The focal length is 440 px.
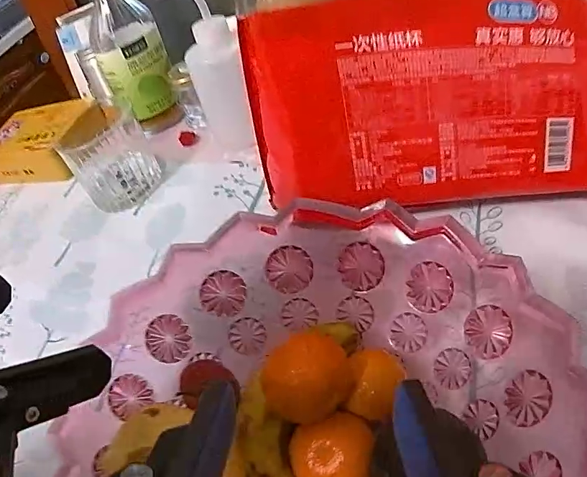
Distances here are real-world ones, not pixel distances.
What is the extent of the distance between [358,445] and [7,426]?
161 millimetres

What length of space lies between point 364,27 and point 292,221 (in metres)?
0.130

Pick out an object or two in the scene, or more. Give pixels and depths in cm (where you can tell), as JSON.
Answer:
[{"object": "banana", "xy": [272, 471], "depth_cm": 20.1}, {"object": "pink cut-glass fruit tray", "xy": [312, 271]}, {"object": "dark red fruit", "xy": [205, 378]}]

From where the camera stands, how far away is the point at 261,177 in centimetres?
39.3

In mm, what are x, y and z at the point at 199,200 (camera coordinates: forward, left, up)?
(390, 85, 35)

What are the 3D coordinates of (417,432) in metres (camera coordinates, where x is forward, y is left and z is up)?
(0.091, -0.029, -0.045)

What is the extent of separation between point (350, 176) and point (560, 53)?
0.570 ft

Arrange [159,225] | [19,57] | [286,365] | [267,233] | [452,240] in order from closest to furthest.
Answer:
1. [286,365]
2. [452,240]
3. [267,233]
4. [159,225]
5. [19,57]

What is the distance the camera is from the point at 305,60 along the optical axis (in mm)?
264

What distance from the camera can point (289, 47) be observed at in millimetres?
261

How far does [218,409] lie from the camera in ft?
0.332

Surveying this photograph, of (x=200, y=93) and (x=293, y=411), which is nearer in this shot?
(x=293, y=411)

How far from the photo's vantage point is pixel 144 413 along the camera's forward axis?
0.610 ft

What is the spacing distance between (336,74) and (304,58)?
23mm

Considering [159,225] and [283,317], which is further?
[159,225]

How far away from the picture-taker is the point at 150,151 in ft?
1.323

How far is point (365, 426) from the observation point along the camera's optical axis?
0.204 meters

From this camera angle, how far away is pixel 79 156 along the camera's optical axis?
35.3 centimetres
